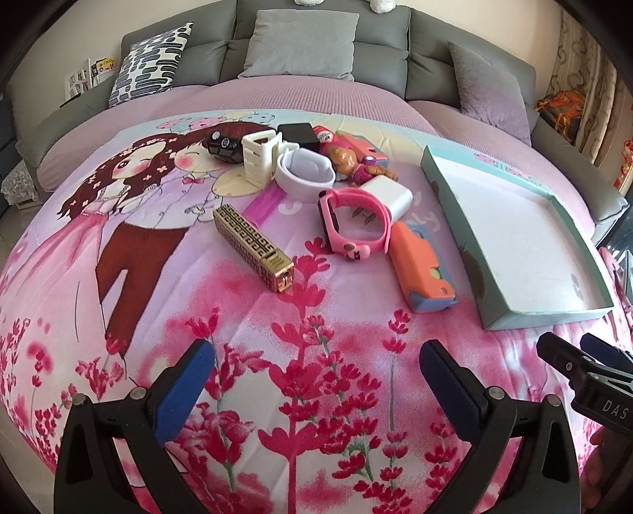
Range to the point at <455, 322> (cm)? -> 14.9 centimetres
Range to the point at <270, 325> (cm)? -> 13.9 centimetres
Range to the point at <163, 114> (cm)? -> 43.3 centimetres
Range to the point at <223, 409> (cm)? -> 10.6 centimetres
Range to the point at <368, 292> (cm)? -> 15.9 centimetres
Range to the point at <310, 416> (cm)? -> 11.0 centimetres
